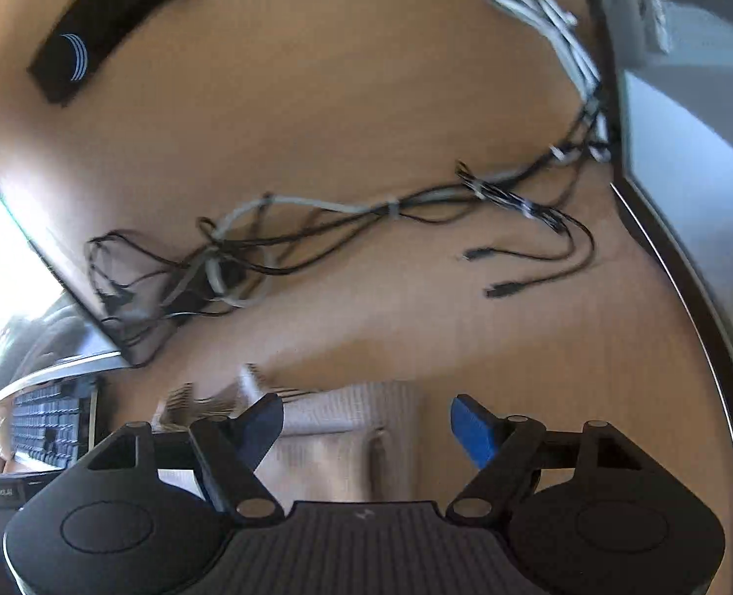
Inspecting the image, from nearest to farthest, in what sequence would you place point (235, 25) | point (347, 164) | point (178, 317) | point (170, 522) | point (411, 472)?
point (170, 522), point (411, 472), point (235, 25), point (347, 164), point (178, 317)

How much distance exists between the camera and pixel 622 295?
0.630 feet

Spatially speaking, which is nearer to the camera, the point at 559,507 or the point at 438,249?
the point at 559,507

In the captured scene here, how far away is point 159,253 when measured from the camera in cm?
41.5

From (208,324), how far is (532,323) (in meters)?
0.32

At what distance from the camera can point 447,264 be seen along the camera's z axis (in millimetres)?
277

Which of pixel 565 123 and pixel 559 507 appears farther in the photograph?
pixel 565 123

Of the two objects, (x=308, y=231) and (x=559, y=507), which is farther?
(x=308, y=231)

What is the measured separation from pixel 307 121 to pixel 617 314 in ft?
0.94

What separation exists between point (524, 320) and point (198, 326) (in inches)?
12.96

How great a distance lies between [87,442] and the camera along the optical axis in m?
0.30

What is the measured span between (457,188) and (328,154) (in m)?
0.12

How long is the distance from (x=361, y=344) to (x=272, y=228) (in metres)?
0.16

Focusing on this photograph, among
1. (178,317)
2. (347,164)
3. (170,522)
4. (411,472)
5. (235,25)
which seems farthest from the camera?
(178,317)

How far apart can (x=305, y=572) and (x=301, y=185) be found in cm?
34.0

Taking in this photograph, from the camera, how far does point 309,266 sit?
1.159 feet

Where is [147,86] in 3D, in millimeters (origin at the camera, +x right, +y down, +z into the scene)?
(-213, -211, 269)

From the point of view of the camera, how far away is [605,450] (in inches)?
2.75

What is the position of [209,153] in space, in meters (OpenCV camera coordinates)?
(-0.156, -0.146, 0.323)

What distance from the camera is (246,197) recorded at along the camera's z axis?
353 mm

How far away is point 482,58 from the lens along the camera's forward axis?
0.811 feet

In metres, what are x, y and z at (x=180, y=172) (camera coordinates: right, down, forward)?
(-0.195, -0.135, 0.337)

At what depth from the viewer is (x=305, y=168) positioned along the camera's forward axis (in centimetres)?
33.2
